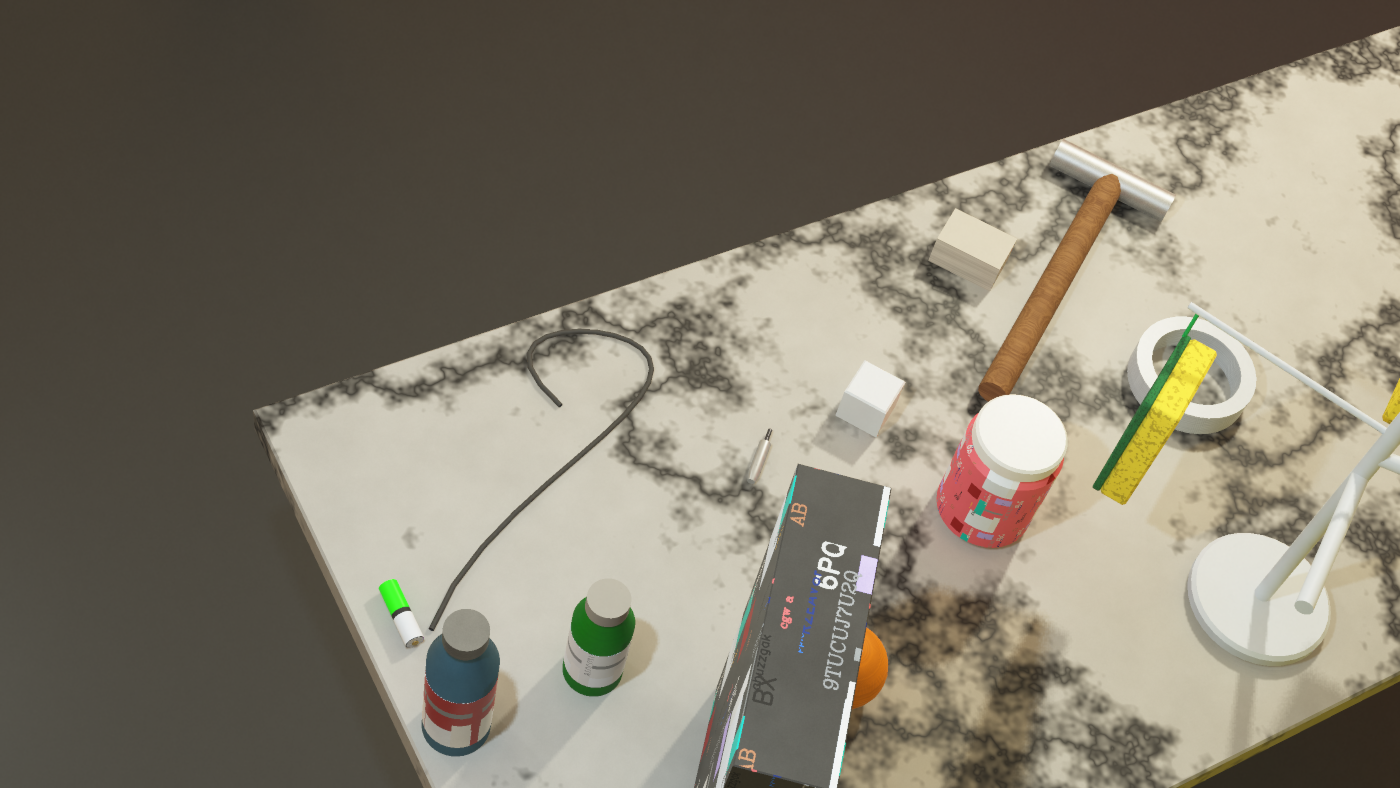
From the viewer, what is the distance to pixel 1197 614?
1.470 metres

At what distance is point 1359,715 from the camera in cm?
219.7

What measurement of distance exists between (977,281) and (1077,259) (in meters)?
0.088

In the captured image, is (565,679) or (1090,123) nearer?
(565,679)

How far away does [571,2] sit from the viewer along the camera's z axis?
2.639 m

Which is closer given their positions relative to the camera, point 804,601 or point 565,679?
point 804,601

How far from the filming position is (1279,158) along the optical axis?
1.766 m

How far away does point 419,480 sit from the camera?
4.729ft

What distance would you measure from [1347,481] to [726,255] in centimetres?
53.4

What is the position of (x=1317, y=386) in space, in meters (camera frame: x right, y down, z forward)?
(0.417, -0.005, 1.299)

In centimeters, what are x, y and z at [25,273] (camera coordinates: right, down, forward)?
(-79.2, -14.1, 226.0)

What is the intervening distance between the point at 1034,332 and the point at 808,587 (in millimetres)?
559

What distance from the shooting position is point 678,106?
2562 mm

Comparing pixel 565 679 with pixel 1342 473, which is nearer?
pixel 565 679

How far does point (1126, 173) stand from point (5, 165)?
4.546 feet

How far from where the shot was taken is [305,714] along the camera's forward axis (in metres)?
2.007

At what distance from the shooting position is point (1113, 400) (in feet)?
5.189
